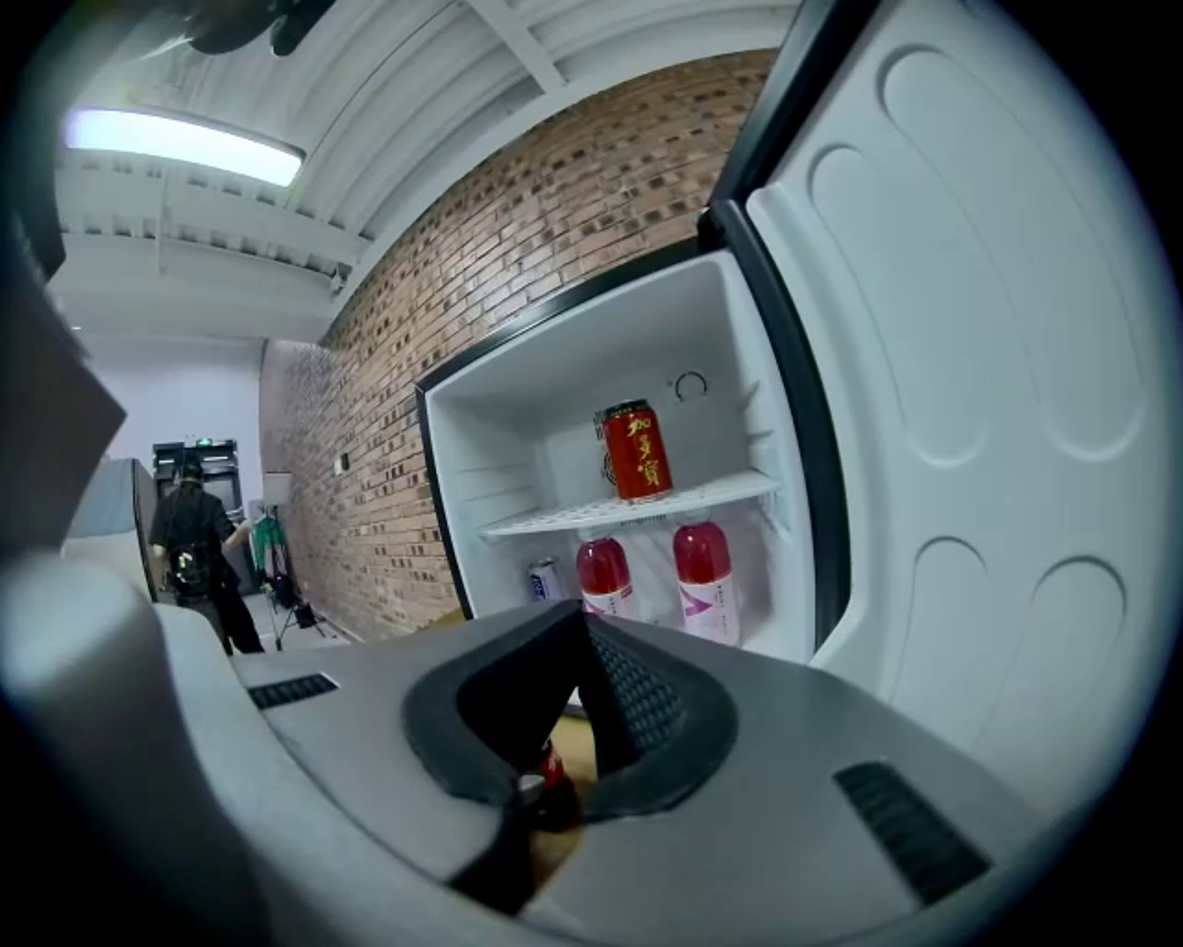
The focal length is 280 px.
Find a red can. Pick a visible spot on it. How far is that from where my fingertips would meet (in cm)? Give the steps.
Where the fingertips would meet: at (575, 600), depth ≈ 10.7 cm
Red can: at (631, 422), depth ≈ 30.1 cm
Ahead = object depth - fingertip depth = 30.1 - 10.7 = 19.4 cm
Right of the fingertips ≈ 4.9 cm
Down from the fingertips ≈ -10.4 cm
Distance = √(ahead² + right² + down²) = √(19.4² + 4.9² + (-10.4)²) = 22.6 cm
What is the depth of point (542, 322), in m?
0.251
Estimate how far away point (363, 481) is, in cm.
119.6
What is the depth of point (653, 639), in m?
0.082
